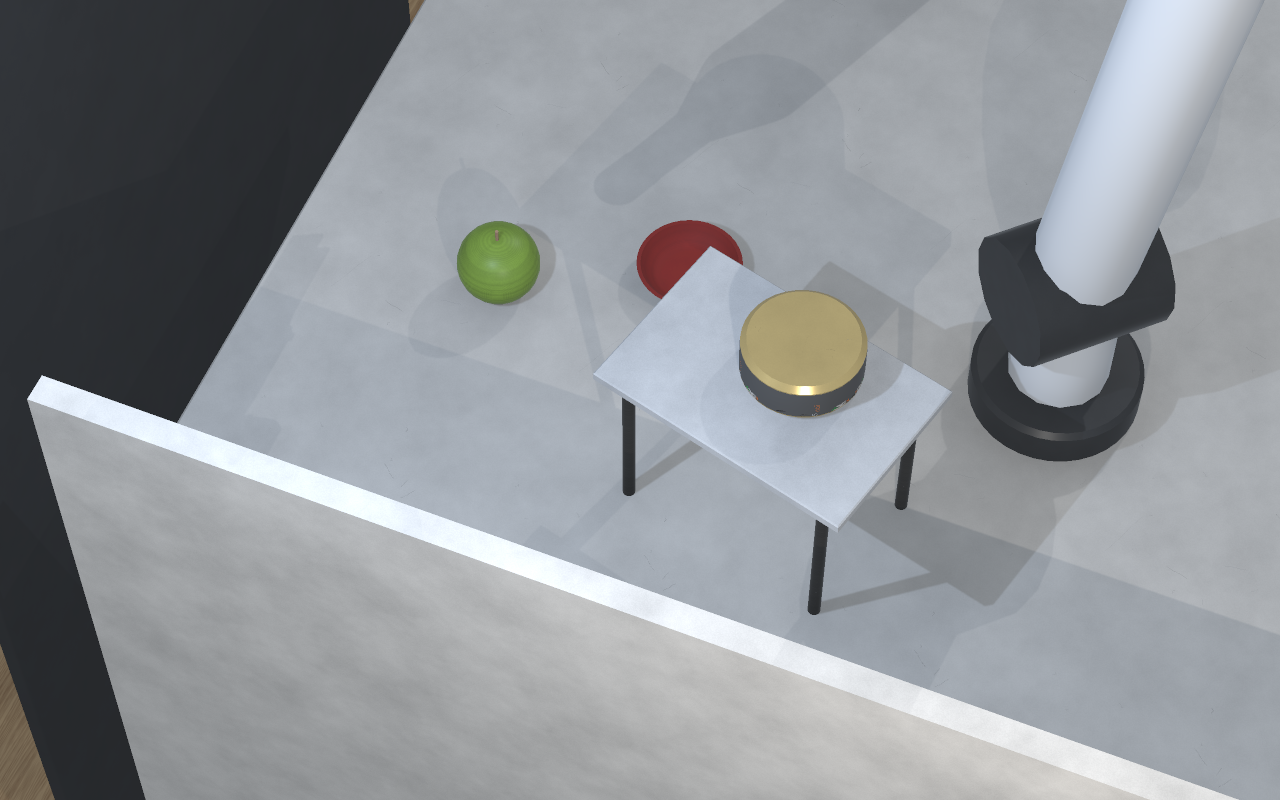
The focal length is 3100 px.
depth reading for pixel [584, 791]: 2.14 m
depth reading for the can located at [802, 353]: 2.05 m
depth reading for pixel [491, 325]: 2.29 m
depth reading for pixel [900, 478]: 2.17 m
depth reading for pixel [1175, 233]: 2.34 m
